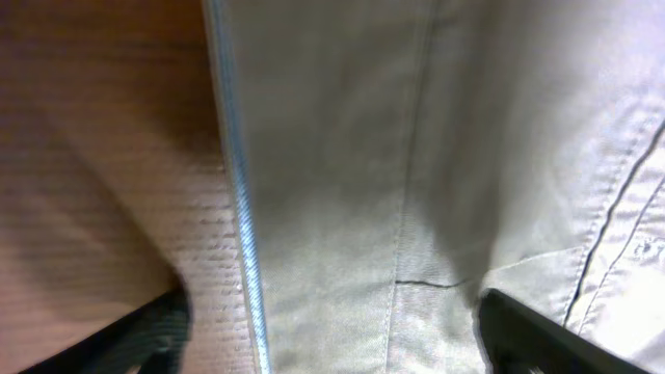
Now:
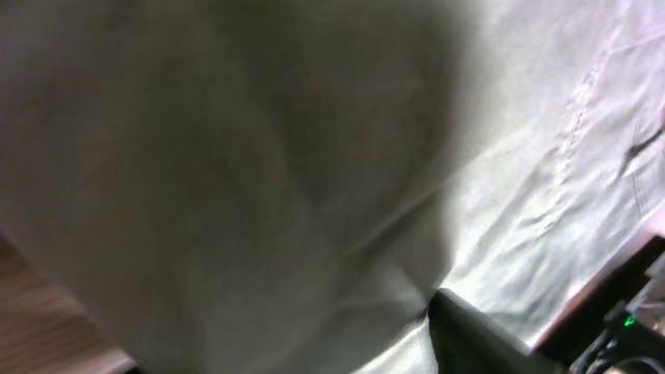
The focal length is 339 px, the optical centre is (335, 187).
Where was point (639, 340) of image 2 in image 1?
out of view
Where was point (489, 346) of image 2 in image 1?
on the gripper
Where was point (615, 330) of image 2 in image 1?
out of view
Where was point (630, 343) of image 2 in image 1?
out of view
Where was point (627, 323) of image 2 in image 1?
out of view
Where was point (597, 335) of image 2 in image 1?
out of view
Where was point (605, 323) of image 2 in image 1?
out of view
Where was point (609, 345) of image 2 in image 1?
out of view
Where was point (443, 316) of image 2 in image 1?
on the gripper
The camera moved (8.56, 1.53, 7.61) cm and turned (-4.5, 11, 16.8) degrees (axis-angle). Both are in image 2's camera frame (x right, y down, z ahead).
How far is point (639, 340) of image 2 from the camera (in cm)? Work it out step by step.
In image 1: out of view, so can't triangulate
Depth by eye ~ 36.1 cm
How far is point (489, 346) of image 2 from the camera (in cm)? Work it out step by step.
In image 1: it moves with the camera, so can't triangulate
Depth by eye ~ 6.6 cm
